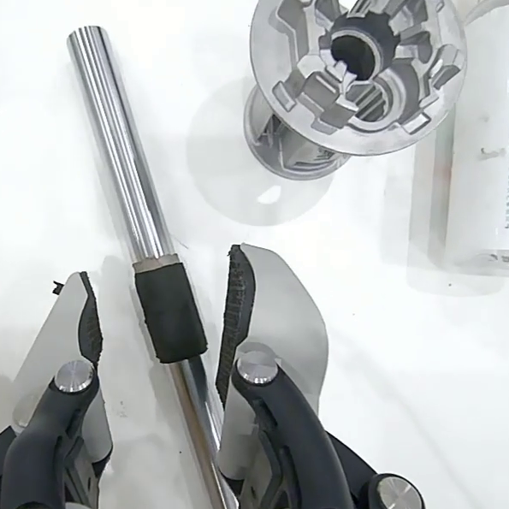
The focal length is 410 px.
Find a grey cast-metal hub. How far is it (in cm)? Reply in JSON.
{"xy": [363, 78], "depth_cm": 10.9}
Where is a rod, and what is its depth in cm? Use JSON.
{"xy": [89, 44], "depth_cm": 15.0}
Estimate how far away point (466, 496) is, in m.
0.153
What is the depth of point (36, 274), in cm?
15.5
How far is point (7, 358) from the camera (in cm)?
15.4
